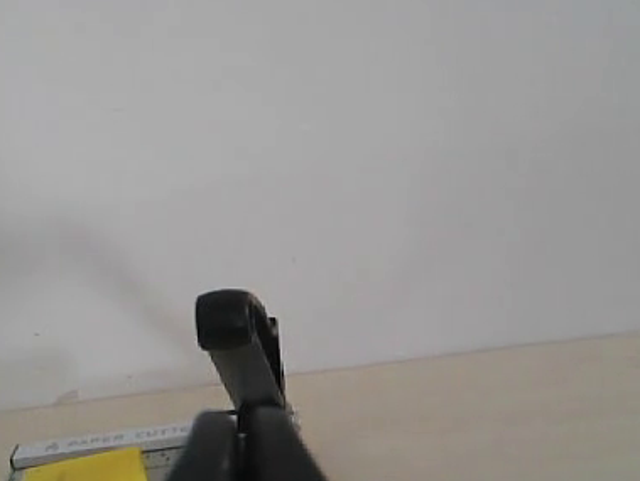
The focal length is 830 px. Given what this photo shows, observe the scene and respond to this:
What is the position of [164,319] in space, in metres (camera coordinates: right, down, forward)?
(-0.127, 0.065, 0.672)

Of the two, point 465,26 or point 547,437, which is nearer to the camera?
point 547,437

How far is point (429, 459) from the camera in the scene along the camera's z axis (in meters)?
0.550

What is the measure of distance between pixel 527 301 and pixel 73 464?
39.3 centimetres

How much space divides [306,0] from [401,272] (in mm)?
220

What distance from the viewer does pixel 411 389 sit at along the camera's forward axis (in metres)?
0.643

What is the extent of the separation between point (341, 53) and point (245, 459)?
1.744 ft

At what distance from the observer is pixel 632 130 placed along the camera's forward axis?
2.071 ft

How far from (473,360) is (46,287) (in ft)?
1.141

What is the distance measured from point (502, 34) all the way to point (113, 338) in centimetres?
38.1

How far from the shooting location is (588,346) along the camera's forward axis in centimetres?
67.0

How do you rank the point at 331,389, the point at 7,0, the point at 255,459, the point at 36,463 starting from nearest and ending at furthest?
1. the point at 255,459
2. the point at 36,463
3. the point at 7,0
4. the point at 331,389

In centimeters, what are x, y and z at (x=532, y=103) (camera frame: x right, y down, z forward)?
(15.3, -9.9, 62.2)

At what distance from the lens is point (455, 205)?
646mm

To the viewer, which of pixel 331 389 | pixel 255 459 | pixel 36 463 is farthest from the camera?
pixel 331 389

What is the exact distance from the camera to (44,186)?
0.631m

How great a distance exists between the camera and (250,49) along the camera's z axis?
60.1cm

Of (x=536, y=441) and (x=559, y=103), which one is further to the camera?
(x=559, y=103)

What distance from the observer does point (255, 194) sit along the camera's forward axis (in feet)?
2.095

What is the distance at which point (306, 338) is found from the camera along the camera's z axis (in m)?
0.681

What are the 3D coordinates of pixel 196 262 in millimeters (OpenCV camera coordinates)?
(-98, 17, 656)

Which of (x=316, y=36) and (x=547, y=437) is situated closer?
(x=547, y=437)

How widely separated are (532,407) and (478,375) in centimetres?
6.0
